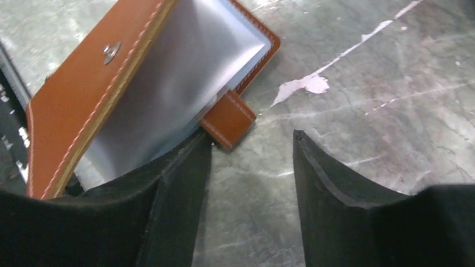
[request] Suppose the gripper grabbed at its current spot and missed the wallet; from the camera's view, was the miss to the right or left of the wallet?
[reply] right
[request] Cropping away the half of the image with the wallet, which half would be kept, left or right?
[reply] right
